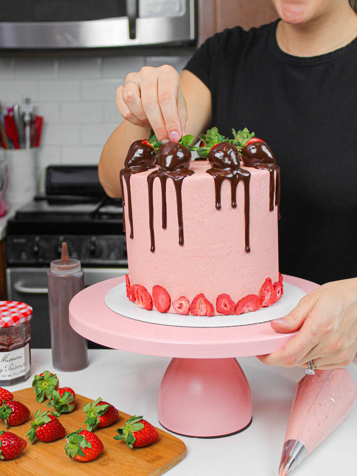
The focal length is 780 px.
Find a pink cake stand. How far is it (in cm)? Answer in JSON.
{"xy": [193, 363], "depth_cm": 89.3}
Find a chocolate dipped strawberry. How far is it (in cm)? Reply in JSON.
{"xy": [257, 154], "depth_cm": 90.4}
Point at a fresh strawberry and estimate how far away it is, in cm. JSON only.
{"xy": [137, 432], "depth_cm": 81.7}
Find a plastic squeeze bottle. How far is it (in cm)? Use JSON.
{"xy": [59, 313], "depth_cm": 101.3}
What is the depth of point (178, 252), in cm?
88.2
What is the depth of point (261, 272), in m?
0.91
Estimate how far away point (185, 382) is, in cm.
89.0
